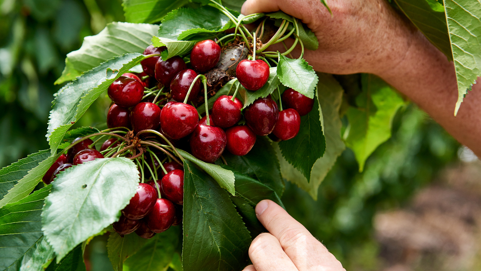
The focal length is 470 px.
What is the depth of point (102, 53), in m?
0.412
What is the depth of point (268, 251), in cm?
34.8
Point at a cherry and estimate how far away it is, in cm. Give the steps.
Location: (208, 142)
Opposite edges: (204, 161), (210, 126)
Size in the image = sqrt((210 - 204)^2 + (161 - 126)^2) = 36 px
Actual size ≈ 2.5 cm
Distance from the camera = focal length * actual size / size in the image = 470 * 2.5 / 36 = 32.6 cm
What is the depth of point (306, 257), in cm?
35.1
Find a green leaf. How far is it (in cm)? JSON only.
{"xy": [210, 240], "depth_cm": 34.4}
